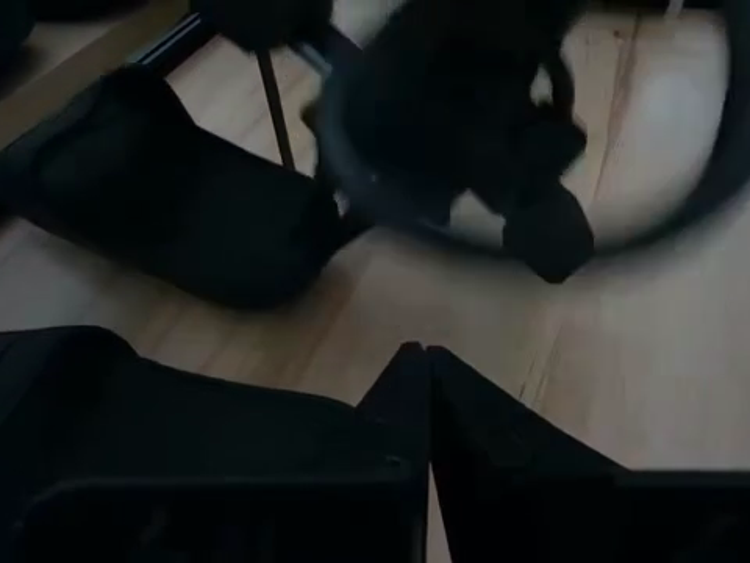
the black slide at (119, 177) forward separation from fingertips along the approach axis = 20.0 cm
fingers-to-black slide at (119, 177) vertical offset, tool frame = 1.5 cm up
sideways offset of the black slide at (119, 177) from fingertips = 16.2 cm to the left
